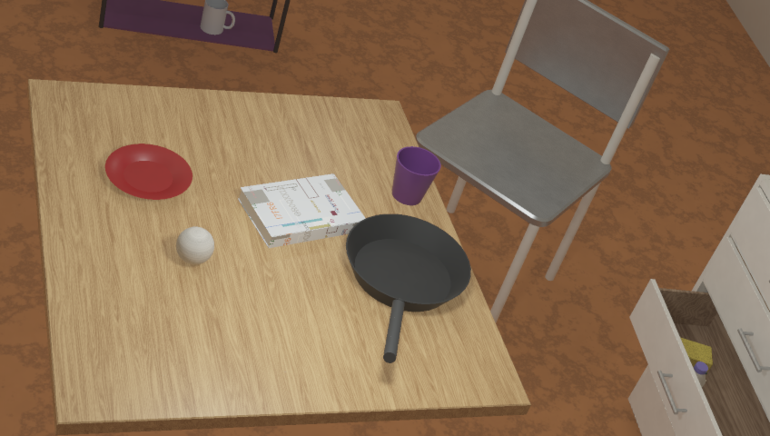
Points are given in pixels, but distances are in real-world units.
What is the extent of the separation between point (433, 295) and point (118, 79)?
1.976 m

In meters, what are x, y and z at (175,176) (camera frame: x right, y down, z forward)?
(-0.396, -0.078, 2.288)

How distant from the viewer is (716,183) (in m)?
4.323

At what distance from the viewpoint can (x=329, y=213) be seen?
2290mm

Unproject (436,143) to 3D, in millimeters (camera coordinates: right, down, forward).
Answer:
(138, -198, 3242)

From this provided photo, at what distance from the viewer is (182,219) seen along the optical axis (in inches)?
87.11

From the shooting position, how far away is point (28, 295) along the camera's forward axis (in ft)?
10.104

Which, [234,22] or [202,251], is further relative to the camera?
[234,22]

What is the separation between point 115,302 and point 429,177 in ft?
2.215

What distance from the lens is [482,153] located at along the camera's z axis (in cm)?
326.7

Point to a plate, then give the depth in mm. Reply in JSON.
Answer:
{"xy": [148, 172], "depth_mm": 2281}

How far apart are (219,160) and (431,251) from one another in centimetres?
45.3

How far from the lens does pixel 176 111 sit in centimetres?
245.2

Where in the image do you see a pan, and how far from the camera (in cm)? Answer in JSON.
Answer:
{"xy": [406, 267], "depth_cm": 226.8}

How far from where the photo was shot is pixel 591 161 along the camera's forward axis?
11.076ft

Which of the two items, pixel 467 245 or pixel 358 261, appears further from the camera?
pixel 467 245

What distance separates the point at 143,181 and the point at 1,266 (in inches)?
41.16

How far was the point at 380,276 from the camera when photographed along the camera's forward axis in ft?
7.318

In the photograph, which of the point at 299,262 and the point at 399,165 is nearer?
the point at 299,262
